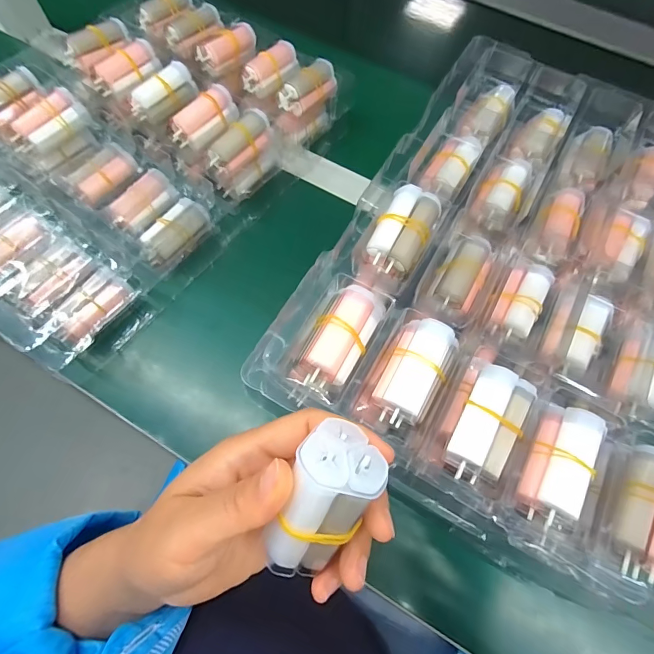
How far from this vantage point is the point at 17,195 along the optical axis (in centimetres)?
34.6

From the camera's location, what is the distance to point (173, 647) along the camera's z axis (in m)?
0.189

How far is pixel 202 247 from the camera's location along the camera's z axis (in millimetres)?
373

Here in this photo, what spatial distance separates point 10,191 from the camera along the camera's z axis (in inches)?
13.60

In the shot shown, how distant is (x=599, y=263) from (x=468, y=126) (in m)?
0.183

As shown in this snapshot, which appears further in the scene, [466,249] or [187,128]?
[187,128]

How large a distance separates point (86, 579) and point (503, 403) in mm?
246

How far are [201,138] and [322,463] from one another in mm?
341

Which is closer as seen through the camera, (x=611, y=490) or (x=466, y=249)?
(x=611, y=490)

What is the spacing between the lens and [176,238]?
13.58 inches

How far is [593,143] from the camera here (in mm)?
376

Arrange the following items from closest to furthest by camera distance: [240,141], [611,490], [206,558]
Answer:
[206,558]
[611,490]
[240,141]

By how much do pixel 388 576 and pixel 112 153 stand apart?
472 millimetres

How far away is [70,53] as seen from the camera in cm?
38.5

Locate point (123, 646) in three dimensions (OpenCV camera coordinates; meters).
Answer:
(-0.092, 0.145, 0.176)

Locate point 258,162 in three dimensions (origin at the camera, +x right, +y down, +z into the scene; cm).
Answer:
(-6.8, -16.3, 38.5)

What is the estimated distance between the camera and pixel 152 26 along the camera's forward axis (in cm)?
42.8

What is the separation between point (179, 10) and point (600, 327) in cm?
53.4

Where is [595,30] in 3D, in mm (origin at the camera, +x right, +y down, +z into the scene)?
(591, -651, 855)

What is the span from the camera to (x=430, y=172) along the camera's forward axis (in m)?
0.349

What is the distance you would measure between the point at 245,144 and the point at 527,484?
348mm

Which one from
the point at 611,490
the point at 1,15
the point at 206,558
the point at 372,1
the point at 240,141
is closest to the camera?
the point at 206,558

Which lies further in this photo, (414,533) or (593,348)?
(414,533)
